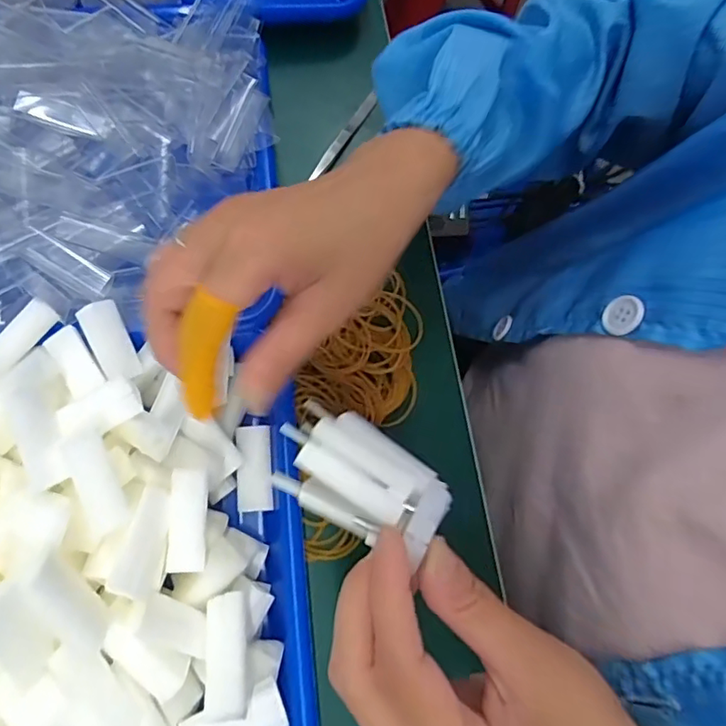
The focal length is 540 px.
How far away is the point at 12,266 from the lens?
0.928 ft

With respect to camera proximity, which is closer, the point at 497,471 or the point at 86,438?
the point at 86,438

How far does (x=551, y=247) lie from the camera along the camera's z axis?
409 millimetres

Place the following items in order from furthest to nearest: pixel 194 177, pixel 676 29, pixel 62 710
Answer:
pixel 194 177 > pixel 676 29 > pixel 62 710

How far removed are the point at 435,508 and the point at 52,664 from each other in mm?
177

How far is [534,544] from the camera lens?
34.8 centimetres

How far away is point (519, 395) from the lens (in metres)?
0.372

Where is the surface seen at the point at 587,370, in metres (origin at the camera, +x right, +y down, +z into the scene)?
(0.108, -0.001, 0.293)

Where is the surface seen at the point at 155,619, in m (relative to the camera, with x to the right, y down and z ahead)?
(-0.095, 0.110, 0.250)

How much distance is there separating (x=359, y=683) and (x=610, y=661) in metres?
0.127

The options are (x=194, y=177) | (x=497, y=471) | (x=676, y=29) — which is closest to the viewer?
(x=676, y=29)

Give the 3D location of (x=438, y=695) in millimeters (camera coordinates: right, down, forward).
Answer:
(21, 105, 204)

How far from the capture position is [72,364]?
0.898ft

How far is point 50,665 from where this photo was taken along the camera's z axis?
239 millimetres

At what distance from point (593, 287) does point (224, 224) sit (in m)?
0.210

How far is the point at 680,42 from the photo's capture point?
268mm

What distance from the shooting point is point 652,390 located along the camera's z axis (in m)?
0.263

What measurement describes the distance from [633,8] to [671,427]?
21.6cm

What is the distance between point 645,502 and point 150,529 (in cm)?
21.9

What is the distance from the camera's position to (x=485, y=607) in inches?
8.98

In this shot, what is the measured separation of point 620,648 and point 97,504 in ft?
0.763

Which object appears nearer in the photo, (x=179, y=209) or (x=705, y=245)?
(x=705, y=245)

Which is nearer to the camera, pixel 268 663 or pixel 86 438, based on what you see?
pixel 86 438
